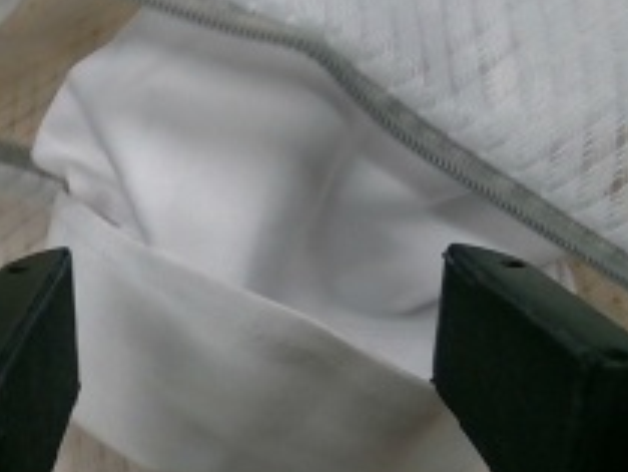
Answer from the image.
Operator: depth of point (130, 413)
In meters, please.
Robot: It's about 0.135 meters away.
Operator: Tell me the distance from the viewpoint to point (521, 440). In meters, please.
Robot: The camera is 0.077 meters from point (521, 440).
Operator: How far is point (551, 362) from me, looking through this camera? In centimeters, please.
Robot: 7.4 centimeters from the camera.
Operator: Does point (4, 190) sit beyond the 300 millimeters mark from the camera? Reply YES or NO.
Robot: NO
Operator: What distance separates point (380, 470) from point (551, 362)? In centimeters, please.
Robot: About 8.0 centimeters, straight-line.
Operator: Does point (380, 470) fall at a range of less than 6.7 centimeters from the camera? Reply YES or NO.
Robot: NO
